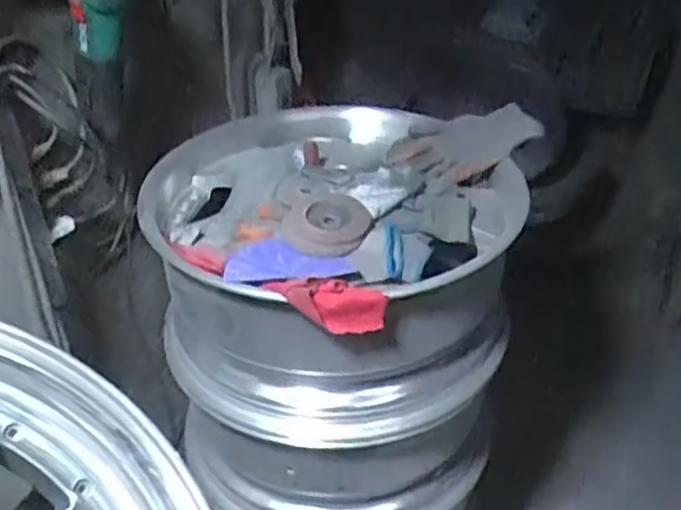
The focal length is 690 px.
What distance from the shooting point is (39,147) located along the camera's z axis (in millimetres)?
864

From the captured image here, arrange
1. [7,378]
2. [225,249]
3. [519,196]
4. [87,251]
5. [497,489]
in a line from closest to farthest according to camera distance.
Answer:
1. [7,378]
2. [225,249]
3. [519,196]
4. [87,251]
5. [497,489]

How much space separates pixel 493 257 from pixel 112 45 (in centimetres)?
52.9

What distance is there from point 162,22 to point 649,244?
45.94 inches

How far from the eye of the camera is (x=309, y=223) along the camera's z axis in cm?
81.6

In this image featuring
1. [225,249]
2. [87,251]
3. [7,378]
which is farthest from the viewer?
[87,251]

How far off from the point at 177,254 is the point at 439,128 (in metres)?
0.42

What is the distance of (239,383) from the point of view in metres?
0.86

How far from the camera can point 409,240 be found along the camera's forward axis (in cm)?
82.0

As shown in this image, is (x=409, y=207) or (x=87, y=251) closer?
(x=409, y=207)

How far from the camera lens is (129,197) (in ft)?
3.38

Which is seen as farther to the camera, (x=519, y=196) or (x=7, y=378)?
(x=519, y=196)

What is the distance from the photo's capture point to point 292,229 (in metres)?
0.81

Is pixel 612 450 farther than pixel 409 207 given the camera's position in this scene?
Yes

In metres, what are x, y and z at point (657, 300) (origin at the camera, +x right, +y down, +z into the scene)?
(0.743, 0.107, 1.626)

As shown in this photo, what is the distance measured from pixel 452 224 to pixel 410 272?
131 mm

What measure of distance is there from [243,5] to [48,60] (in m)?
0.35

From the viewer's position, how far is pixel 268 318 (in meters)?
0.83

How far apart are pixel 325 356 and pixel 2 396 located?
0.39 m

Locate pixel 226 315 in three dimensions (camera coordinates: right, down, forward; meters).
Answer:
(-0.138, 0.073, 0.836)

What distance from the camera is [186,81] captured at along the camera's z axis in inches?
43.38

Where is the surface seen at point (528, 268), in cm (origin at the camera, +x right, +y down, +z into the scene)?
(42.0, 3.0, 155.3)

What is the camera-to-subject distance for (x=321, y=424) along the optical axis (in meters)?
0.85
